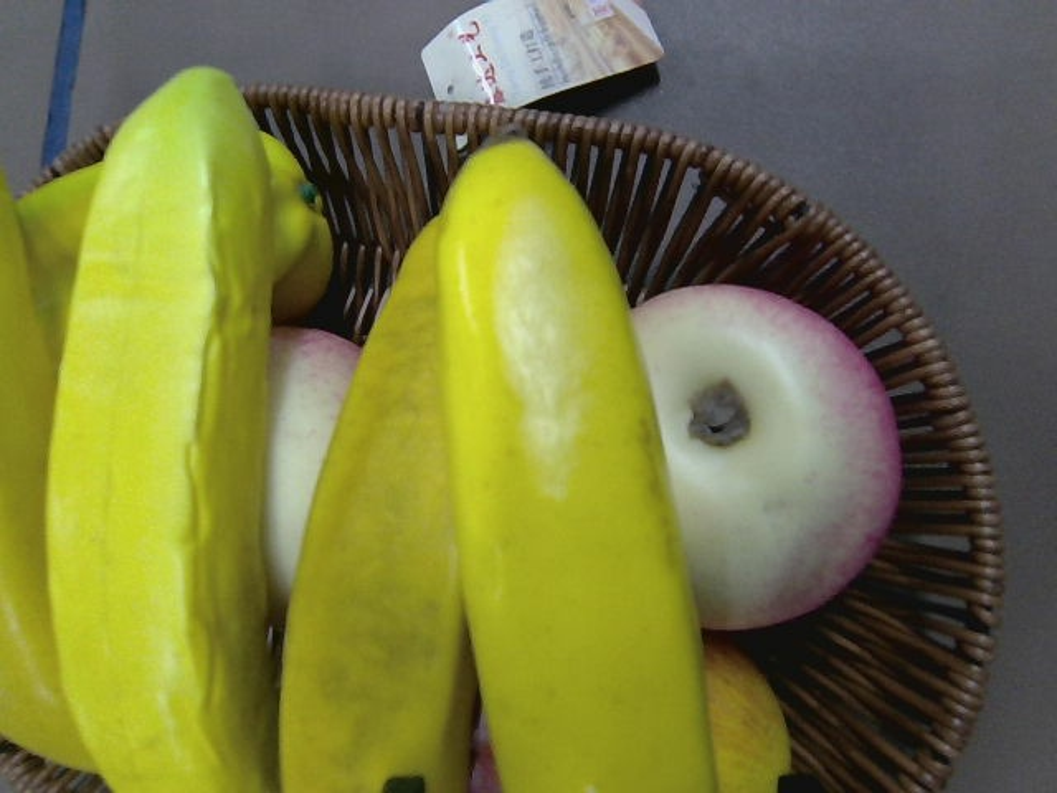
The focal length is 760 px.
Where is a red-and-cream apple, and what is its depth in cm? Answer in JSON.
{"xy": [777, 417], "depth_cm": 15.5}
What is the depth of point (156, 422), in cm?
14.5
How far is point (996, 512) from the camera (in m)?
0.182
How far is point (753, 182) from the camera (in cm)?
19.5
